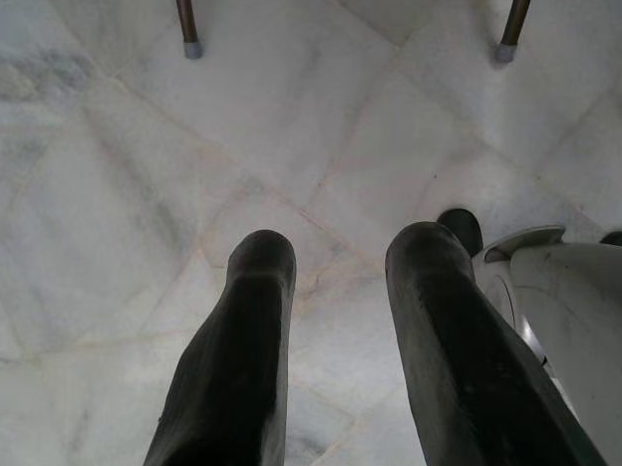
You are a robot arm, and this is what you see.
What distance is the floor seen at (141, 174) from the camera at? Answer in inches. 23.9 in
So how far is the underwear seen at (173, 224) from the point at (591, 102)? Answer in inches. I can't spot any underwear.
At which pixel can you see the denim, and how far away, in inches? I'd need a view that shows the denim, and this one doesn't.
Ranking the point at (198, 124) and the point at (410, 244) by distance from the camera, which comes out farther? the point at (198, 124)
